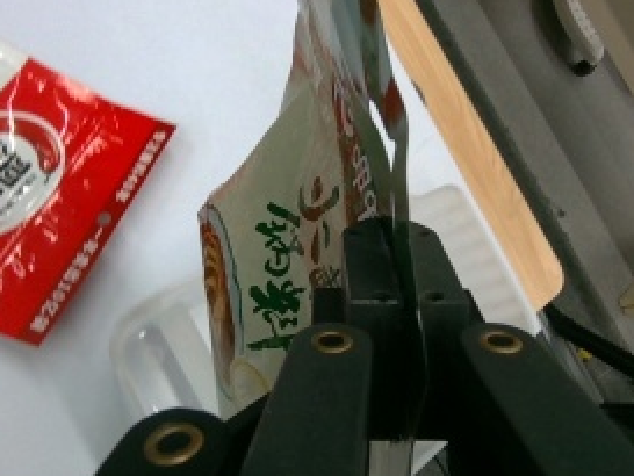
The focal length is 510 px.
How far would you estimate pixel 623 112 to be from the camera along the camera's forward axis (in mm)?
1812

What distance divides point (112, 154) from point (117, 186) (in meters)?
0.02

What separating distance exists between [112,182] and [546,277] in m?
0.41

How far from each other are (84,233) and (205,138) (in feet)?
0.36

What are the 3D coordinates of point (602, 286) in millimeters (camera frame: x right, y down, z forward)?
(859, 147, 1474)

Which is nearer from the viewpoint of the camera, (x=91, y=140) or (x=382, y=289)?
(x=382, y=289)

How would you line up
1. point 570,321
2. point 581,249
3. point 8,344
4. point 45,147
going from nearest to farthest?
point 8,344 < point 45,147 < point 570,321 < point 581,249

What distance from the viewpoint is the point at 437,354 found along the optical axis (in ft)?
0.26

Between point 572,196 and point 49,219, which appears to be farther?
point 572,196

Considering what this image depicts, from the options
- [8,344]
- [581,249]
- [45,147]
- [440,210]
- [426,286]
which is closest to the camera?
[426,286]

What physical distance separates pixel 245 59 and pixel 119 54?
9.2 centimetres

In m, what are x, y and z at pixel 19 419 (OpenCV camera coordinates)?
(-0.154, 0.094, 0.268)

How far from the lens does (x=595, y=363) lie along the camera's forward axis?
135.8 centimetres

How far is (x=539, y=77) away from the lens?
5.367ft

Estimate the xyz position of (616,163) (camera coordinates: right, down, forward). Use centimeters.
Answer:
(104.1, -25.8, 169.1)

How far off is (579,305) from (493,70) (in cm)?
75.5

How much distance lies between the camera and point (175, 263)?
0.33 m

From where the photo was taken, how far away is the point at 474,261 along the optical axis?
347 mm

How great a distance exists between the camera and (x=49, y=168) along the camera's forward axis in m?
0.30

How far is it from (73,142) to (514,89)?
1524 millimetres

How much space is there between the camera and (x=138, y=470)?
0.05 meters

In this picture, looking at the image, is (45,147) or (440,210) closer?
(45,147)

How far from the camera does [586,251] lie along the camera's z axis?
1.49 meters
